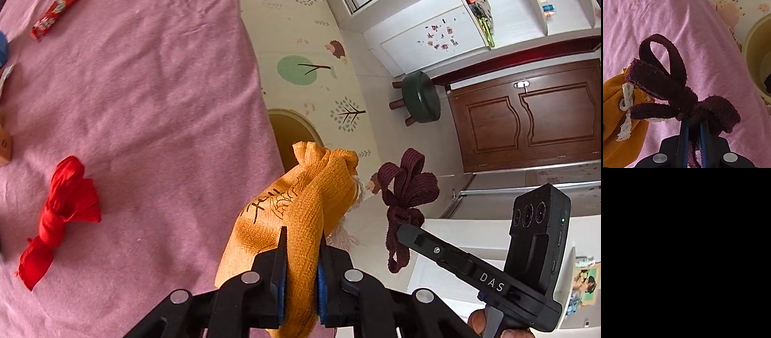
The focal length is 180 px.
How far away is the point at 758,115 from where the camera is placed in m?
0.28

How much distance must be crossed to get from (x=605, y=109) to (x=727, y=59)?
22.9 centimetres

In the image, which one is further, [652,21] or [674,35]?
[652,21]

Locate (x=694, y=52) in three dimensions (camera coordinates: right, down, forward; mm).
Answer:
(14, -56, 315)

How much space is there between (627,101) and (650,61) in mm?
63

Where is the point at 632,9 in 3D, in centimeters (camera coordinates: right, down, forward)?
(-13.8, -18.7, 41.5)

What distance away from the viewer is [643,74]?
0.358ft

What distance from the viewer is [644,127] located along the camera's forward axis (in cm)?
20.5

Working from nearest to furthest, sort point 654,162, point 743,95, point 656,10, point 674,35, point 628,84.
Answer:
point 654,162 → point 628,84 → point 743,95 → point 674,35 → point 656,10

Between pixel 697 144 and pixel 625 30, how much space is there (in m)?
0.38

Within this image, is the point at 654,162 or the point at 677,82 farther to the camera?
the point at 677,82

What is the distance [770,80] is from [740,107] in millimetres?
494

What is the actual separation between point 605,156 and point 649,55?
125 millimetres

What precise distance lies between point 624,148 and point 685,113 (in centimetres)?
10.9

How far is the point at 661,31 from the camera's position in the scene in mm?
360

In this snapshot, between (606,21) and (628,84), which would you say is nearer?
(628,84)

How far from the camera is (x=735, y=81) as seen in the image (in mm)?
292

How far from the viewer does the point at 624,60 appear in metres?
0.40

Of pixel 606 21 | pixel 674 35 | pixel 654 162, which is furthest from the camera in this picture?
pixel 606 21

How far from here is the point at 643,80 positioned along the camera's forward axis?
0.11 meters

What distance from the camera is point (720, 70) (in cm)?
29.3

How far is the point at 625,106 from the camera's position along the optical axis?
0.16 meters

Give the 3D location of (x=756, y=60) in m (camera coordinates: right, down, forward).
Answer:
(0.270, -0.092, 0.663)
